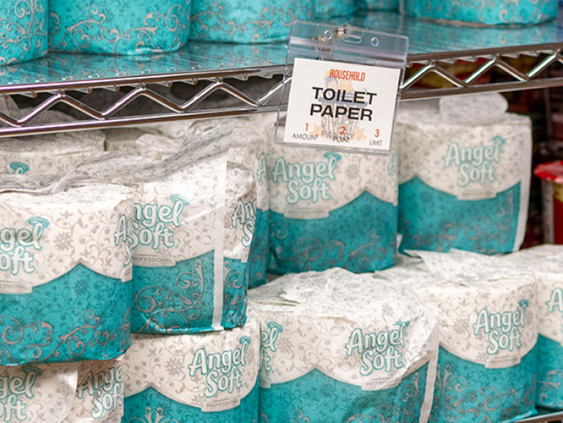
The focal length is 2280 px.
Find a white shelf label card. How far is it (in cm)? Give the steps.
Position in the image: (341, 105)
Edges: (286, 103), (396, 107)
Size in the image = √((396 - 286)² + (107 - 103)²) = 110 px
True size ≈ 7.3 cm
Depth = focal length · true size / size in the image = 2280 · 7.3 / 110 = 151.3 cm
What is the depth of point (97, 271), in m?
1.461
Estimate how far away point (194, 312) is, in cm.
154.3
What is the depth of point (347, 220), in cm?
167.8
